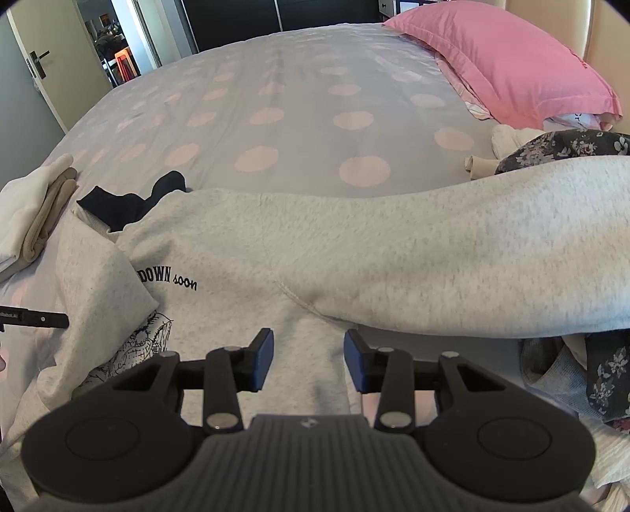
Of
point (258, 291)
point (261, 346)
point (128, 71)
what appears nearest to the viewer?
point (261, 346)

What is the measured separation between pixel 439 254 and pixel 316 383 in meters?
0.15

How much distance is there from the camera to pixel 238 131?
0.52 meters

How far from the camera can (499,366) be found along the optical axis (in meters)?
0.23

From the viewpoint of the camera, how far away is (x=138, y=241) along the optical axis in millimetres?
312

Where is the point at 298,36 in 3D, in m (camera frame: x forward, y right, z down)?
(0.942, -0.055, -0.946)

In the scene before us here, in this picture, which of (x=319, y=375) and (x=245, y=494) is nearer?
(x=245, y=494)

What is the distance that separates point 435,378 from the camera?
0.08 metres

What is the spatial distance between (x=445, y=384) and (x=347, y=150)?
0.42 meters

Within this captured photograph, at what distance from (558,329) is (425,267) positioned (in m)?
0.11

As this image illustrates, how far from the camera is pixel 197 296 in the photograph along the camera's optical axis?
0.29m

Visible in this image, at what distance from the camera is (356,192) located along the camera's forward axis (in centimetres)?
37.7

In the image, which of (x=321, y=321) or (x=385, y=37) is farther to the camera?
(x=385, y=37)

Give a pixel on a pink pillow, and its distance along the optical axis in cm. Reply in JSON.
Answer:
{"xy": [512, 59], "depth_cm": 42.1}

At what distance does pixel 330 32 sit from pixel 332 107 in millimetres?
767

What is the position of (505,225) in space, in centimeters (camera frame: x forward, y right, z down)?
(18.3, 14.3, -3.0)

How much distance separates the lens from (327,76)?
0.63 meters

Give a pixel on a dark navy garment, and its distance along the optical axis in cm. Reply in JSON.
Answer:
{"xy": [130, 201], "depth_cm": 37.8}

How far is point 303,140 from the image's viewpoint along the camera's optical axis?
465 mm
